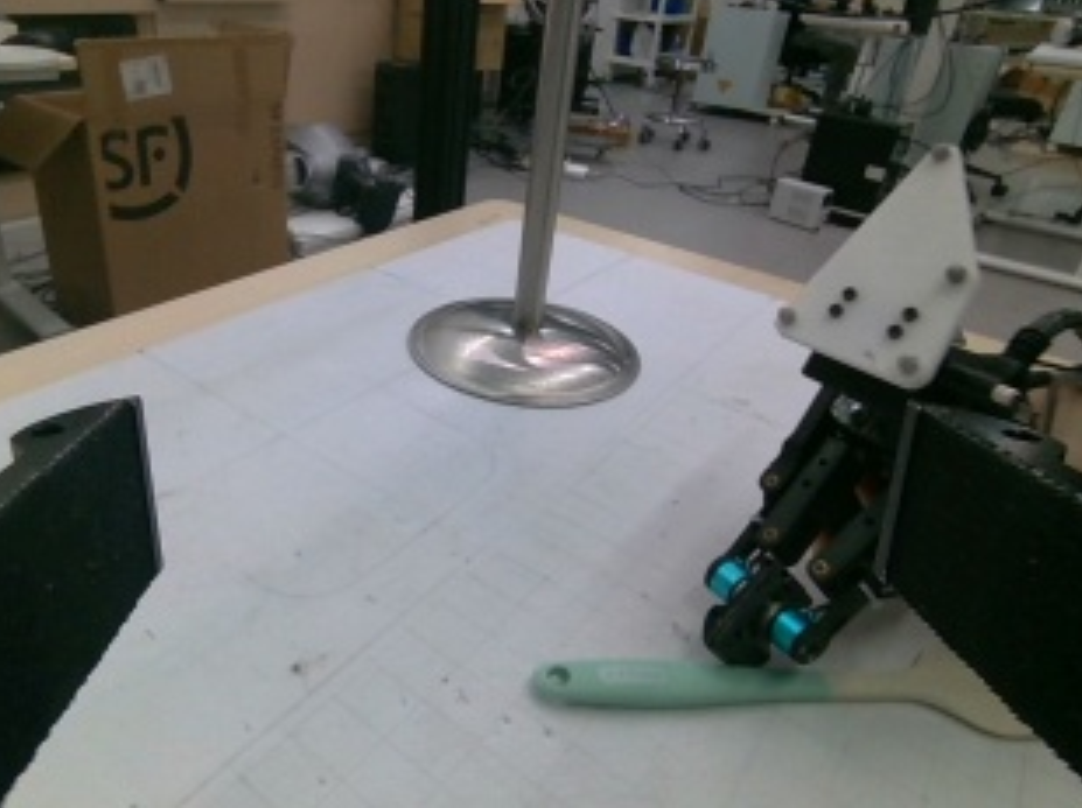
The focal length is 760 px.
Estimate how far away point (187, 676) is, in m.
0.26
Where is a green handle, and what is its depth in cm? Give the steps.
Location: (628, 683)
Opposite edges: (533, 685), (828, 685)
Apparent size = 828 − 533 = 295 px
True size ≈ 10.9 cm
Depth = focal length × true size / apparent size = 760 × 10.9 / 295 = 28.1 cm
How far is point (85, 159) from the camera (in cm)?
155.7
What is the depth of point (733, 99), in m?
4.26
